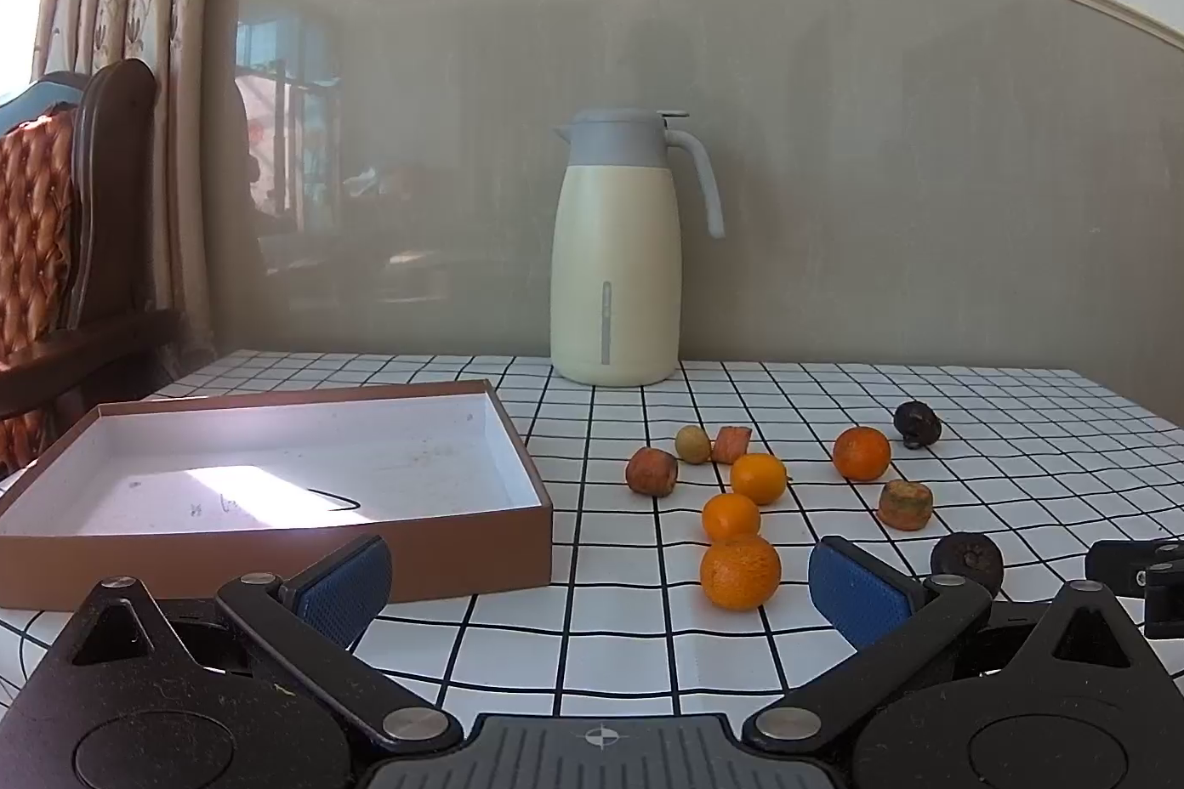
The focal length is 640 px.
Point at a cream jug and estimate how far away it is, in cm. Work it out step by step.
Position in the image: (617, 252)
Opposite edges: (630, 386), (645, 110)
Span in pixels = √((645 − 630)² + (386 − 110)²) = 276 px
True span ≈ 26.9 cm
Depth = focal length × true span ÷ span in pixels = 640 × 26.9 ÷ 276 = 62.4 cm
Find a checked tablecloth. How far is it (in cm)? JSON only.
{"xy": [621, 660], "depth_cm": 25.7}
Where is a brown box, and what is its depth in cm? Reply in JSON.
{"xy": [264, 549], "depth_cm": 25.7}
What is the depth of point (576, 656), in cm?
25.9
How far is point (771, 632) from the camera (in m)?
0.274
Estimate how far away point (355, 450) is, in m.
0.450
